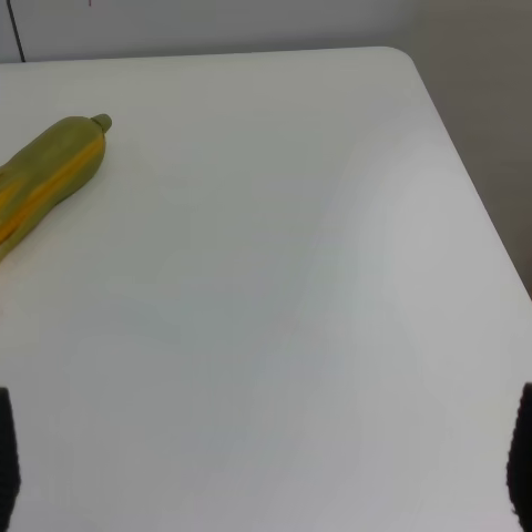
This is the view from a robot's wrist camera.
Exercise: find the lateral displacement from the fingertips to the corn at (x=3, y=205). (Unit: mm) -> left 180
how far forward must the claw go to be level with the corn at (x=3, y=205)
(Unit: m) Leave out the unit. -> 0.366
